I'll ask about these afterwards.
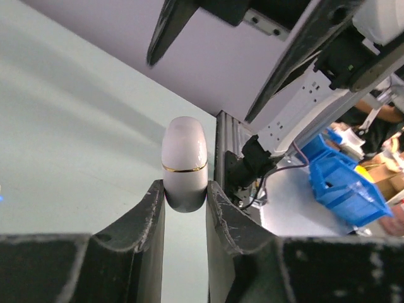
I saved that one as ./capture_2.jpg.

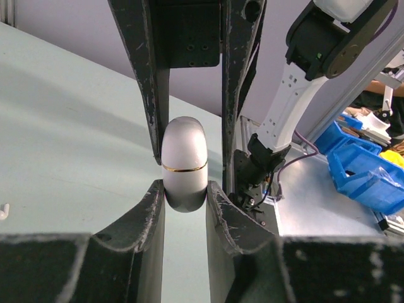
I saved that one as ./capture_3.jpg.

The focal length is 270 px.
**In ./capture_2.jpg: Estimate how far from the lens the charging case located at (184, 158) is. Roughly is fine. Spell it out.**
One hundred twenty-five millimetres

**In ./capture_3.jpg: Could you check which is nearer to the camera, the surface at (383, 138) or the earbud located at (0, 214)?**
The earbud located at (0, 214)

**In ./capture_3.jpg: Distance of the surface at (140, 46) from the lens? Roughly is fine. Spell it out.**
One hundred thirty-nine millimetres

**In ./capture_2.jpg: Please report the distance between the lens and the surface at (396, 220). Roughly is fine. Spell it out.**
Three thousand two hundred eighteen millimetres

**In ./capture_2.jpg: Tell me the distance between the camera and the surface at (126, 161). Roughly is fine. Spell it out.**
Five hundred fifty-one millimetres

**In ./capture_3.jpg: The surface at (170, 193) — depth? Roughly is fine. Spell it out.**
One hundred thirty-two millimetres

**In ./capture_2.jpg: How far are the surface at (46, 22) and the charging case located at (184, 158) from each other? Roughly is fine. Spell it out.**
Seven hundred ninety-eight millimetres

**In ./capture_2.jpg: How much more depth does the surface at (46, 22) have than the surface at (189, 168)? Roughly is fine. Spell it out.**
Five hundred eighty-five millimetres

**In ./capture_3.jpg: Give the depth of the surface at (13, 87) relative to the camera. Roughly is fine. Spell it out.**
Five hundred eighty-five millimetres

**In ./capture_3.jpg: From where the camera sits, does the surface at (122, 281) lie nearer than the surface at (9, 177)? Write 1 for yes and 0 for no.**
1

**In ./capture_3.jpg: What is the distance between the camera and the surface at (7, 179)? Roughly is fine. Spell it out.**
Four hundred twenty-nine millimetres

